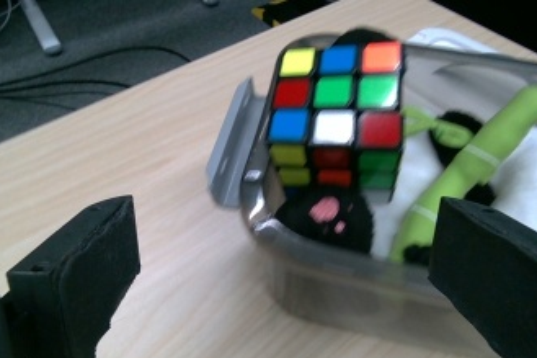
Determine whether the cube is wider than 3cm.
Yes
